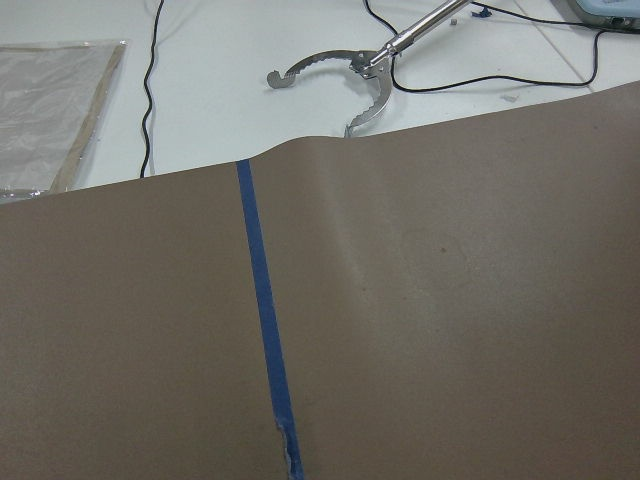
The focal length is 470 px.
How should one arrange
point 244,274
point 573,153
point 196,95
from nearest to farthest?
point 244,274
point 573,153
point 196,95

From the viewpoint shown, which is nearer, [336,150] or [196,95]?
[336,150]

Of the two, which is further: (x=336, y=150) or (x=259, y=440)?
(x=336, y=150)

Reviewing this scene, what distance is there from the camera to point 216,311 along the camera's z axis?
0.291 m

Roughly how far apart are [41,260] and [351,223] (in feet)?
0.705

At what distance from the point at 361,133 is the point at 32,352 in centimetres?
37.5

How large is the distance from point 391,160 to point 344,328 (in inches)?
5.58

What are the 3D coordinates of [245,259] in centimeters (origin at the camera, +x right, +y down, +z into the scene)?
(-5.0, 1.1, 31.1)

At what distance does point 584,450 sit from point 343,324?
140mm

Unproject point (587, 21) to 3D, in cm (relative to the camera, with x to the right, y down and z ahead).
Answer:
(35.5, -29.4, 61.5)

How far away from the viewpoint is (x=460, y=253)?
1.001 feet

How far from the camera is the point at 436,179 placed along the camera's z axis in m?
0.342

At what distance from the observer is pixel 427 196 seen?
333mm

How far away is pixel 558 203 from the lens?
32.4 cm

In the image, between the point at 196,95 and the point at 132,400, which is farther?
the point at 196,95

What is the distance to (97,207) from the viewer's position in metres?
0.343

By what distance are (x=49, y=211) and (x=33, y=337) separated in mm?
102

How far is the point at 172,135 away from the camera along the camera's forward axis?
53.8cm

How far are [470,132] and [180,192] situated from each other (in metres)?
0.229

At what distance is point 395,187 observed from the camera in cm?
33.9

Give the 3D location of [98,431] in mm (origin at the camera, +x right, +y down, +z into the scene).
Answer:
(-121, 103, 254)

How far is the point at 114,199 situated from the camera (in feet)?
1.137

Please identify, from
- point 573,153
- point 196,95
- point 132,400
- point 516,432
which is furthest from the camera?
point 196,95
